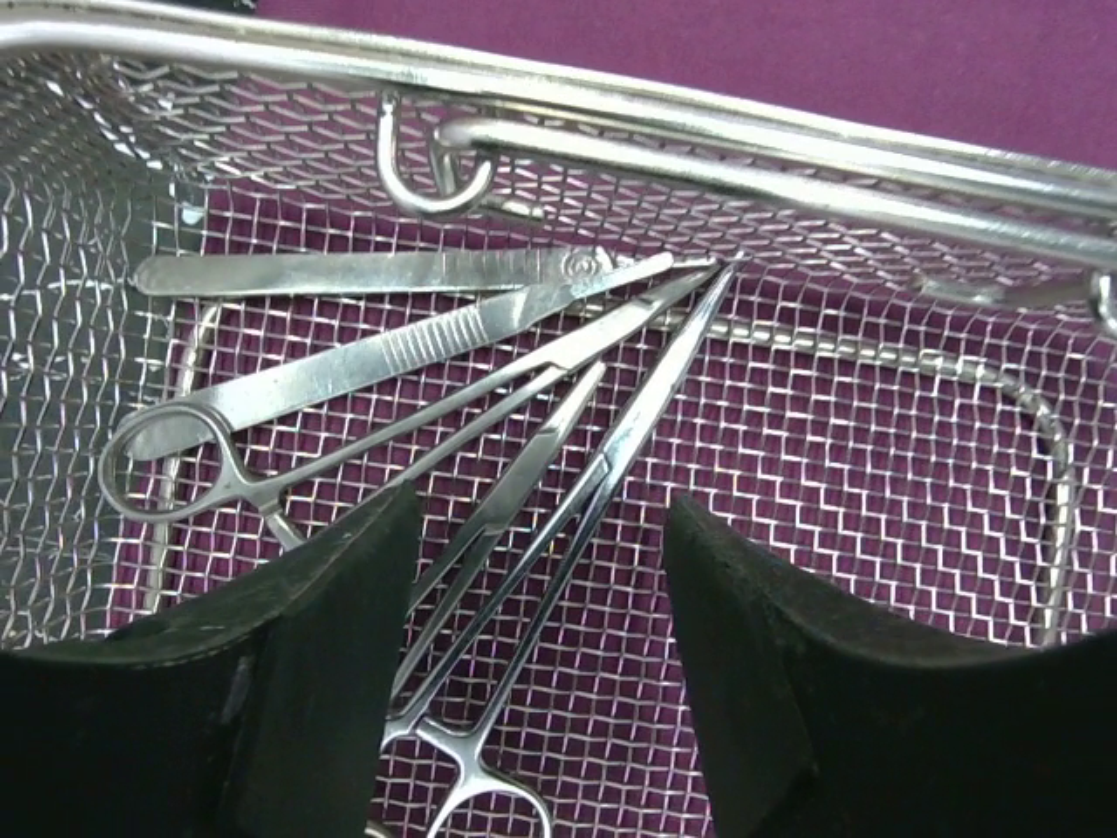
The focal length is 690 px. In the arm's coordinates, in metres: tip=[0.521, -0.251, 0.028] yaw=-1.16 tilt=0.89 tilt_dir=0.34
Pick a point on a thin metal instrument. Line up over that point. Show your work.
Thin metal instrument: pixel (262, 397)
Going straight down, the gripper lands at: (535, 507)
Error right in the picture ≈ -0.060 m
Error up in the picture ≈ 0.024 m
Picture right, in the arm's axes = (cos(yaw), sin(yaw)) = (cos(-1.16), sin(-1.16)) = (0.399, -0.917)
Picture up, in the arm's axes = (-sin(yaw), cos(yaw)) = (0.917, 0.399)
Move = error right × picture right + error up × picture up = -0.060 × (0.399, -0.917) + 0.024 × (0.917, 0.399) = (-0.002, 0.065) m
New position = tip + move = (0.521, -0.251) + (-0.002, 0.065) = (0.519, -0.186) m
Length of the move = √((-0.002)² + 0.065²) = 0.065 m
Lined up before moving (within 0.02 m)? 0.065 ≥ 0.02, so no
